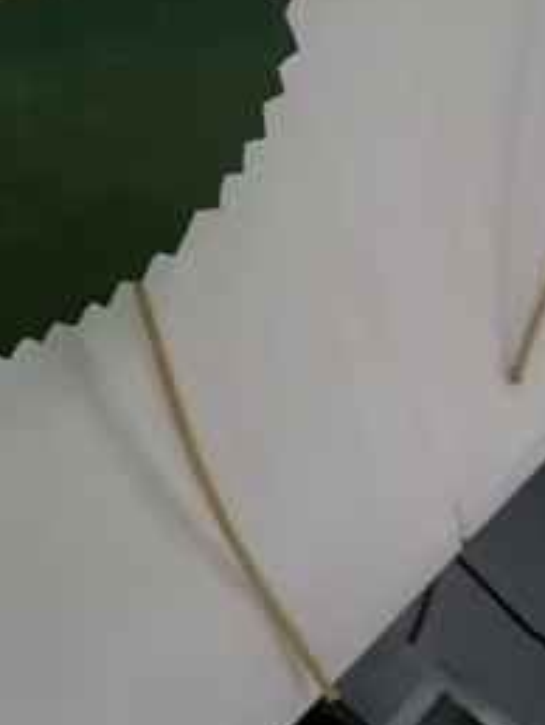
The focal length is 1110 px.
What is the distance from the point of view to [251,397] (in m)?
0.277

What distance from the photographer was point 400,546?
319mm

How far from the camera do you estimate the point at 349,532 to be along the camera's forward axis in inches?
12.07

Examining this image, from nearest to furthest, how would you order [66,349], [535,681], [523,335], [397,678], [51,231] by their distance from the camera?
[51,231], [66,349], [523,335], [397,678], [535,681]

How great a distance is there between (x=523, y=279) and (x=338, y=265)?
0.074 metres

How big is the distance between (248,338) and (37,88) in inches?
6.18

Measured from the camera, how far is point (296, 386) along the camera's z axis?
0.286m

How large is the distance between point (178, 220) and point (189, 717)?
7.28 inches

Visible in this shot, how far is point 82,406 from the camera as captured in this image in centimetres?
24.9

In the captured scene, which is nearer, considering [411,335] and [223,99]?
[223,99]

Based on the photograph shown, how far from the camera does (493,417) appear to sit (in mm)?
334

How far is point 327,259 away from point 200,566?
3.24 inches

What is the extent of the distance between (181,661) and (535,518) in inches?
52.69

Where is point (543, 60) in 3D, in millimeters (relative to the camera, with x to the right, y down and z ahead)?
(81, -90, 322)

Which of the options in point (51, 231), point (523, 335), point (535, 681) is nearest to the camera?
point (51, 231)

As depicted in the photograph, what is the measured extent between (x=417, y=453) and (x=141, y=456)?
0.295ft

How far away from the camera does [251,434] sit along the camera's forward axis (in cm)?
27.9

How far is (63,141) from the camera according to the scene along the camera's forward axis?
122 mm

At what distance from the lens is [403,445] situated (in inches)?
12.32

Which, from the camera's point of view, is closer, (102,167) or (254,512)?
(102,167)

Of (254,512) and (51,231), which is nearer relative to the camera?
(51,231)

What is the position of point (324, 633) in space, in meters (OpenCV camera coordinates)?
(0.014, 0.071, 0.307)

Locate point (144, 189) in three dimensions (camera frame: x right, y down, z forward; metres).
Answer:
(-0.015, -0.020, 0.128)
